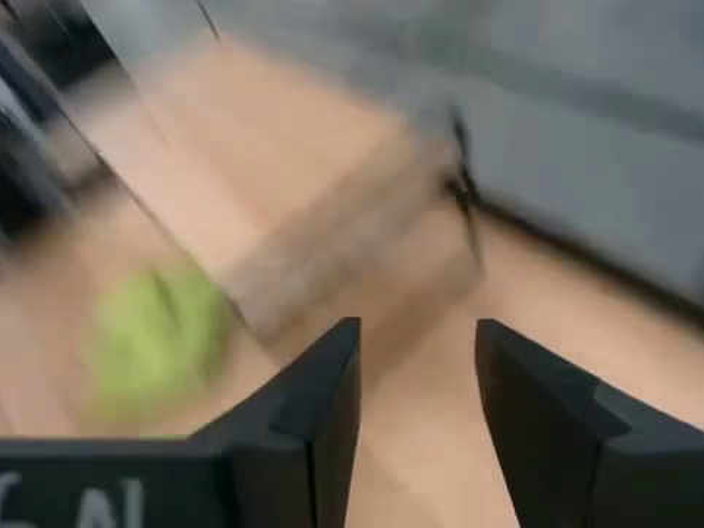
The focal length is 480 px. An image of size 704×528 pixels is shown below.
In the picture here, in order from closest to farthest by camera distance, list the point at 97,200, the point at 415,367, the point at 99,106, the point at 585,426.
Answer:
the point at 585,426
the point at 415,367
the point at 99,106
the point at 97,200

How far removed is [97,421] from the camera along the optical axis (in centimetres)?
42.9

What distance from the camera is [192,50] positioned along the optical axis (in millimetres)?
449

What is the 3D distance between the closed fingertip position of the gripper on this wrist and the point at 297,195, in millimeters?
230

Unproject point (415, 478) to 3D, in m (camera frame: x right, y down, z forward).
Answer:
(0.047, 0.157, 0.346)

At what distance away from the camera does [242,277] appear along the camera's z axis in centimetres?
29.9

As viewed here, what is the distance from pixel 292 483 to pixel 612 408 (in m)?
0.046

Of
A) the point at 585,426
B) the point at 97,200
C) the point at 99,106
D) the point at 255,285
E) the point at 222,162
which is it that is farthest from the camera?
the point at 97,200

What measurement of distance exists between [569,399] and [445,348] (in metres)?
0.332

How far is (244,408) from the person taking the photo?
0.219ft

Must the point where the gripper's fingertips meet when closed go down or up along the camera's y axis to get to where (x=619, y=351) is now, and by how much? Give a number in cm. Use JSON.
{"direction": "down", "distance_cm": 4.9}

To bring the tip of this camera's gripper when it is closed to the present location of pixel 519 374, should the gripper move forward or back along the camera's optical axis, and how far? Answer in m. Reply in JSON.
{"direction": "back", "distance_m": 0.029}

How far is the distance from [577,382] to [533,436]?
12 mm

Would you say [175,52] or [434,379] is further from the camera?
[175,52]

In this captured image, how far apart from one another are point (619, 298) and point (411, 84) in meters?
1.347

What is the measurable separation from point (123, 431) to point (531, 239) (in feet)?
1.306

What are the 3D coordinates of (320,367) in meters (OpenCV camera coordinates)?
(-0.005, 0.018, 0.082)

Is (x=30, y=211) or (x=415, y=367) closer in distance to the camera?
(x=415, y=367)

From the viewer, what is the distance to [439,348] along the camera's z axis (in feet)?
1.294

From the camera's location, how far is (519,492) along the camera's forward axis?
78 mm

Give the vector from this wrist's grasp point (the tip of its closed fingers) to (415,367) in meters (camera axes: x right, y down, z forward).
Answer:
(0.037, 0.066, 0.282)

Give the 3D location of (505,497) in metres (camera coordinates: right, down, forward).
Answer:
(0.107, 0.163, 0.325)

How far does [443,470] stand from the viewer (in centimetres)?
34.5

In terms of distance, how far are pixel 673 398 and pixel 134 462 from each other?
399 mm

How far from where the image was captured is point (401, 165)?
33.5cm

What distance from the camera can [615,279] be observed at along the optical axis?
0.391 metres
